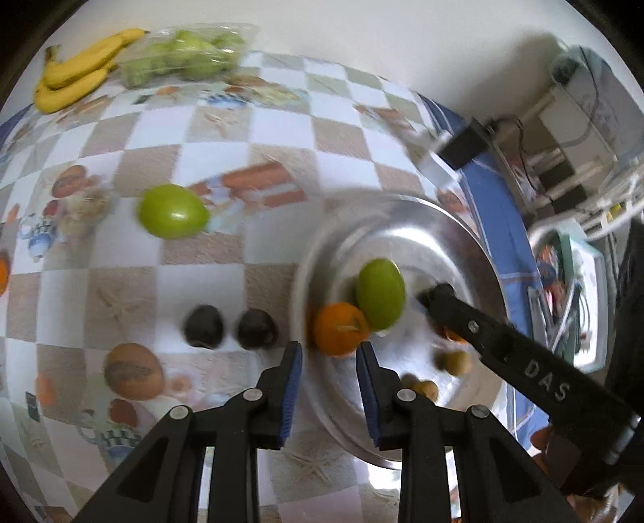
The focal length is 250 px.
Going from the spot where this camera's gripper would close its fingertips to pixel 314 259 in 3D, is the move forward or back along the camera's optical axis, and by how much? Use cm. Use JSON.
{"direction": "forward", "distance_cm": 2.4}

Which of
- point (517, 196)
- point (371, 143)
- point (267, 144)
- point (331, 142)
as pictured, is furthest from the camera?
point (517, 196)

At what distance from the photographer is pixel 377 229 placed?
0.209m

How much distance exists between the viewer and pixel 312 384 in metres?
0.133

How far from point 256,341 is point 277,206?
10.8 cm

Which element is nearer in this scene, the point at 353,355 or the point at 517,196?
the point at 353,355

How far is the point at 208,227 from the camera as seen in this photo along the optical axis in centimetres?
16.7

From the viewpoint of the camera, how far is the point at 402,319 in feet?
0.665

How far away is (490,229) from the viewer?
11.75 inches

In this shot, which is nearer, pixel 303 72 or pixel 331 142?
pixel 331 142

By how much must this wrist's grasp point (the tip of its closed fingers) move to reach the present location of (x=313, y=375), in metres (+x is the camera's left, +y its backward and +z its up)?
(0.007, -0.007, -0.019)

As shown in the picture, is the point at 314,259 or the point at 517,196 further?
the point at 517,196

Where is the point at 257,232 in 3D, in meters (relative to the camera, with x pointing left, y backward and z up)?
(0.052, -0.180, 0.038)

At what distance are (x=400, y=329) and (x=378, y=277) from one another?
6.0 centimetres

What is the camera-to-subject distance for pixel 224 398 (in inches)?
5.54

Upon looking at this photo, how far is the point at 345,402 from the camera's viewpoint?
0.532 feet

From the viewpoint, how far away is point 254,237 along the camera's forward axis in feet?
0.585

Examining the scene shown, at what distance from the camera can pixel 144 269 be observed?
143 mm

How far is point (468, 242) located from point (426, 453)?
0.766 feet

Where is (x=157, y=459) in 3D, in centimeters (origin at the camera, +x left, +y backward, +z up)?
(4.6, -4.3, -4.8)

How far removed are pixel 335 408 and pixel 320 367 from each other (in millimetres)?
30

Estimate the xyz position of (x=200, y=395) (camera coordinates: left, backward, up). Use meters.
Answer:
(0.083, -0.136, -0.074)

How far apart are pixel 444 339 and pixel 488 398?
80 mm

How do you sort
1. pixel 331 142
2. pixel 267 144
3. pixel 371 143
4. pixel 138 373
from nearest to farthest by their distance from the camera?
pixel 138 373 → pixel 267 144 → pixel 331 142 → pixel 371 143

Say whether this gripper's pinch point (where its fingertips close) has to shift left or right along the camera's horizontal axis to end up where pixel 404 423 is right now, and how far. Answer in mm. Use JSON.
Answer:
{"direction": "right", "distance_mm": 25}

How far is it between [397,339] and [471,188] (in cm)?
27.7

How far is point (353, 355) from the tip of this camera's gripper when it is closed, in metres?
0.056
